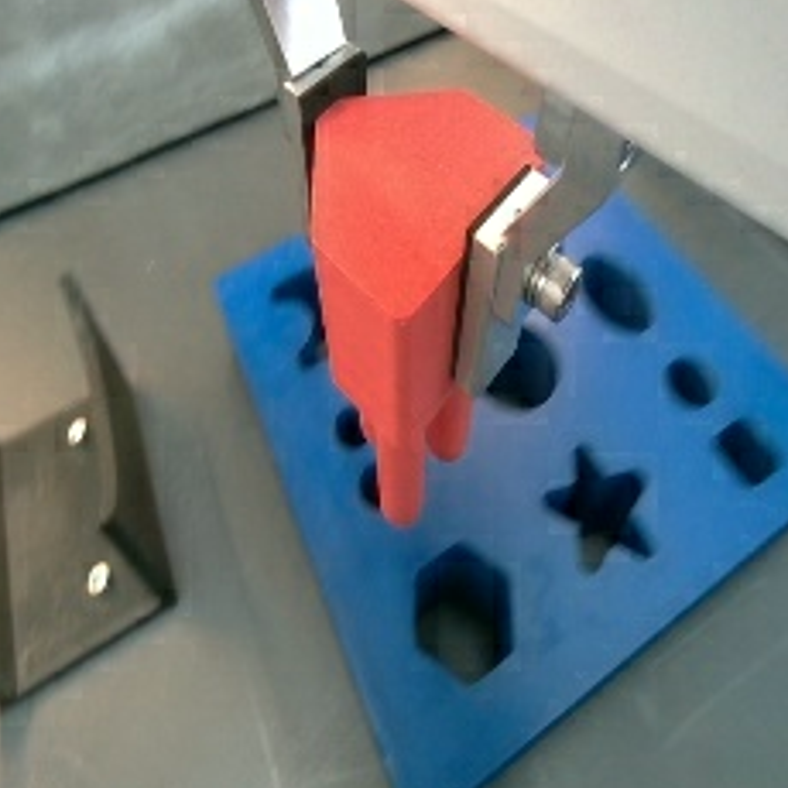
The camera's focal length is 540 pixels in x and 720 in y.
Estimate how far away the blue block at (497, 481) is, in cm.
24.4
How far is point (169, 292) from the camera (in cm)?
36.6
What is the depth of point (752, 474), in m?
0.245
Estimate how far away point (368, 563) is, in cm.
22.1
